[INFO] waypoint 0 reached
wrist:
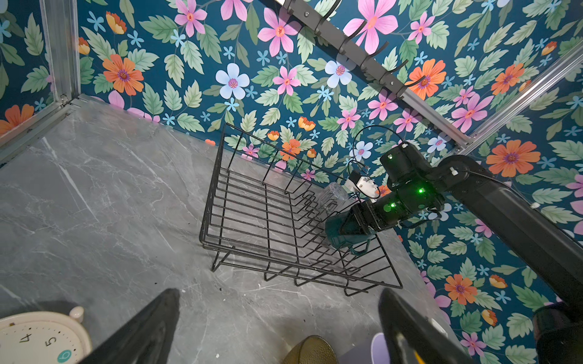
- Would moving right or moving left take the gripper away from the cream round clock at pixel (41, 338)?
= right
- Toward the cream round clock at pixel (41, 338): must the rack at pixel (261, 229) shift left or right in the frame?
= left
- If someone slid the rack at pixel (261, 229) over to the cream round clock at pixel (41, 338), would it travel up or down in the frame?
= down
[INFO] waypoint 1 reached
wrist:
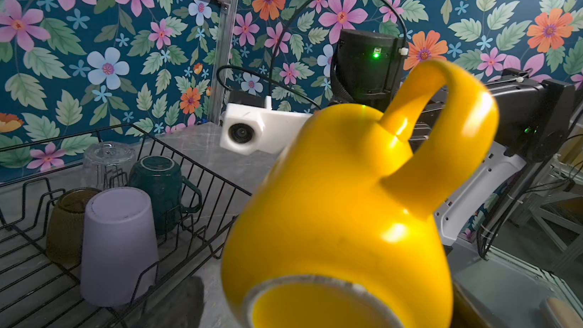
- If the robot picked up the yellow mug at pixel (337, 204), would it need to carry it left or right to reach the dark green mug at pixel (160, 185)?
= left
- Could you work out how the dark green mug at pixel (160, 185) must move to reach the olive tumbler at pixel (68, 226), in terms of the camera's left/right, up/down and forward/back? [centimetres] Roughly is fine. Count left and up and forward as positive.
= [8, -4, -7]
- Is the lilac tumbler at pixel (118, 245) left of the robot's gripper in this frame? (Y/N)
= Y.
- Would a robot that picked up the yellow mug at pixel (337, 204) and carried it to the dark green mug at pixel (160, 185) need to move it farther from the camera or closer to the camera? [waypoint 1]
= farther
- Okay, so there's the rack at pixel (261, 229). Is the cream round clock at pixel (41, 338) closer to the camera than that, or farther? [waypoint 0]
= closer
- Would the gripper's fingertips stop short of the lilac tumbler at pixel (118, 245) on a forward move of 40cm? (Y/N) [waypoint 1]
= N.
